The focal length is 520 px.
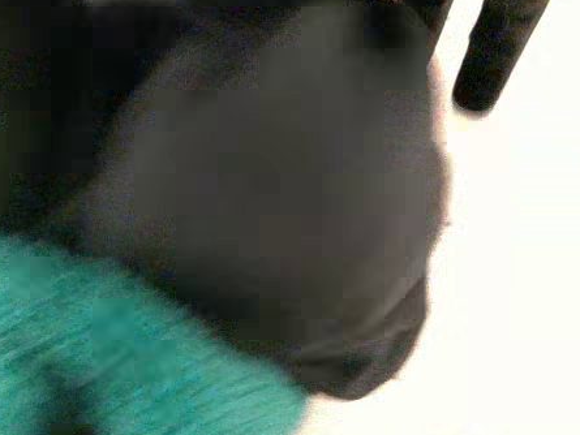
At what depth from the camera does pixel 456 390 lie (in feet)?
1.77

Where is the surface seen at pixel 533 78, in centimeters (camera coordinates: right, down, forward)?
(22.5, -12.9, 49.3)

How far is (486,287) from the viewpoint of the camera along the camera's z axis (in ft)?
1.71

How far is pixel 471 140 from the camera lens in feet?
1.66

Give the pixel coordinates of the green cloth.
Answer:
[0,379]

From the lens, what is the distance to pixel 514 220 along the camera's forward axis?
51.2 centimetres

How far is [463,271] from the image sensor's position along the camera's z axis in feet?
1.71

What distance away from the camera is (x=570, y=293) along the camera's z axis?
1.690ft

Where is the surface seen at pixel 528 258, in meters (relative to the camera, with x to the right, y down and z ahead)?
(0.232, 0.040, 0.515)

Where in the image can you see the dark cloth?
(273, 209)

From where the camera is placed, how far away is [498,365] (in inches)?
20.89

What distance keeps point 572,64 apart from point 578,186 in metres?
0.11

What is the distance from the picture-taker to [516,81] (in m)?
0.49

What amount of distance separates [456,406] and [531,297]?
0.14m

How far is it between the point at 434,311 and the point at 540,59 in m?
0.26

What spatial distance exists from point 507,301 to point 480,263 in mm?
47
